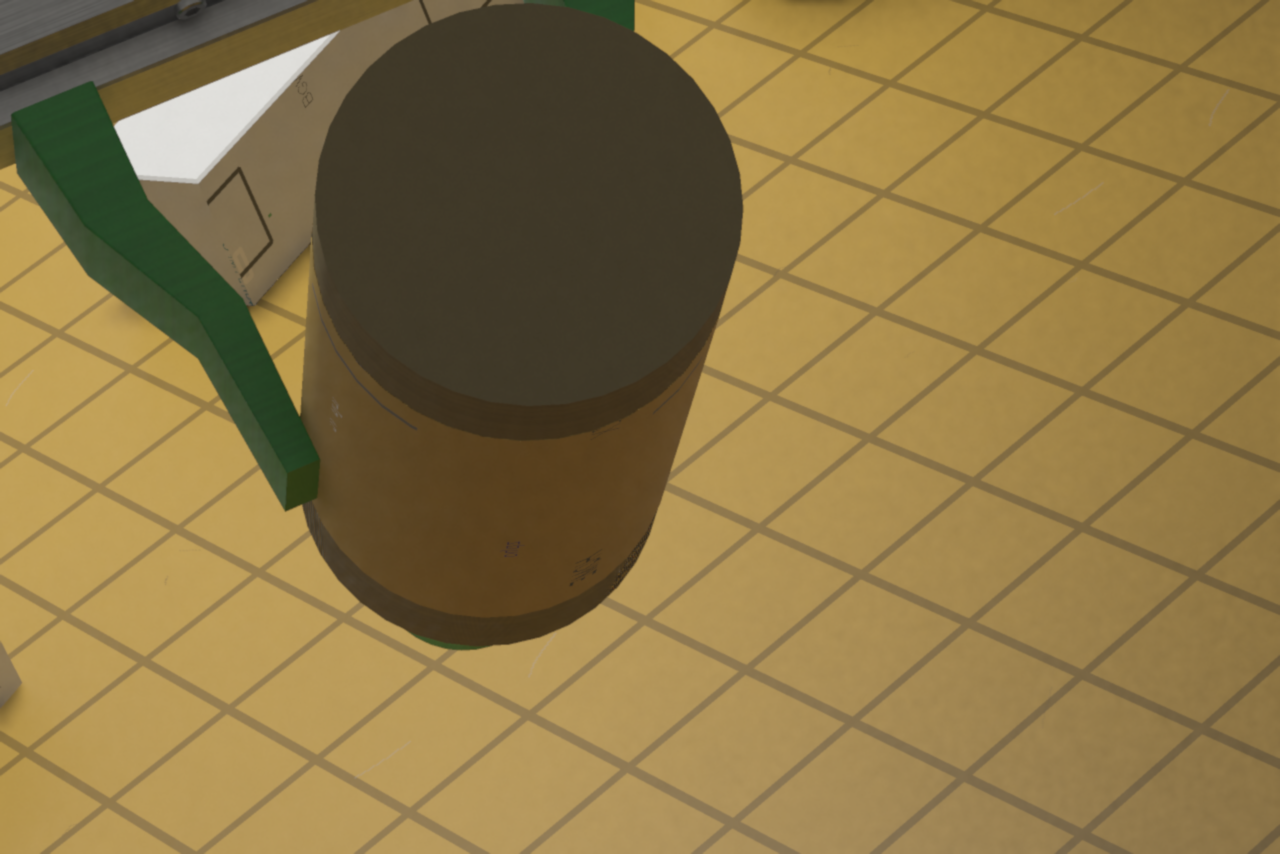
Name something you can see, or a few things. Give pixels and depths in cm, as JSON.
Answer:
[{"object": "bottle", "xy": [509, 316], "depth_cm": 62.4}]

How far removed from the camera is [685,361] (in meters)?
0.63

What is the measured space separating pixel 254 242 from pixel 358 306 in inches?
22.44

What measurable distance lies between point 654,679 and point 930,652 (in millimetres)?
63

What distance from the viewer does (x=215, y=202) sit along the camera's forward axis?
1.18 metres

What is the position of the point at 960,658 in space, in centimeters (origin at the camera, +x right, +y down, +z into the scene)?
(6.7, 4.8, 98.7)

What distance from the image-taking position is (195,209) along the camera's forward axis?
117.7 cm

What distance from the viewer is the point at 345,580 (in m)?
0.73

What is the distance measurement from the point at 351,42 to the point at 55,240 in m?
0.10

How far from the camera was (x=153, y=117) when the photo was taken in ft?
3.95

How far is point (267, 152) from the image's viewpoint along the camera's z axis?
1190mm

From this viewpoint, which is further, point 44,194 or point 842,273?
point 842,273

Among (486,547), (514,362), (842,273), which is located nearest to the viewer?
(514,362)

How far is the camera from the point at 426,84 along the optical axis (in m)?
0.63

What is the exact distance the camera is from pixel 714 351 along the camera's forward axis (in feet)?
3.64

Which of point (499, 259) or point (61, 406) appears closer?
point (499, 259)

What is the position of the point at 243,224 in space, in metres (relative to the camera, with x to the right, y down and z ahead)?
(-0.099, -0.051, 1.185)

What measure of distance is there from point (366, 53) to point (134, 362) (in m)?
0.10
